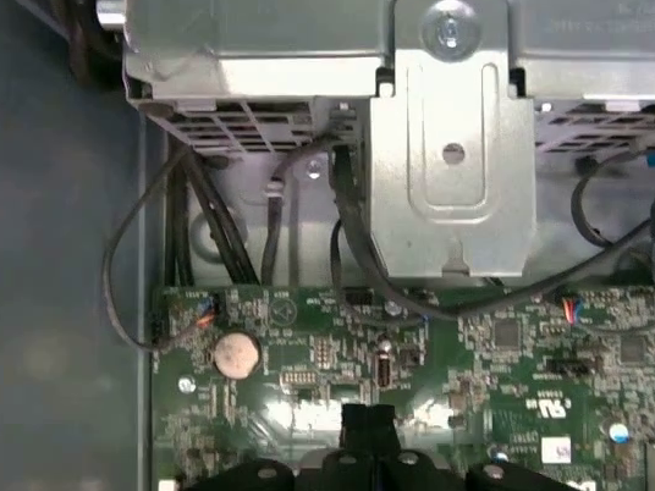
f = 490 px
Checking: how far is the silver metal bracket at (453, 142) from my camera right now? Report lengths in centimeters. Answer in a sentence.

The image puts the silver metal bracket at (453, 142) at a depth of 14.0 cm.

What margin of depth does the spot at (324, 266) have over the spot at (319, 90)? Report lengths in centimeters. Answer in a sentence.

In this image, the spot at (324, 266) is behind the spot at (319, 90) by roughly 9.3 cm.

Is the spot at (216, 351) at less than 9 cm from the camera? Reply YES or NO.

NO

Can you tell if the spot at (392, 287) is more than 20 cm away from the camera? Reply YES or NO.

NO

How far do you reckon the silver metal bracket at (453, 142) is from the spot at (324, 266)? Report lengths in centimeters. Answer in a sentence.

From the silver metal bracket at (453, 142) to the spot at (324, 266) it is 11.1 cm.

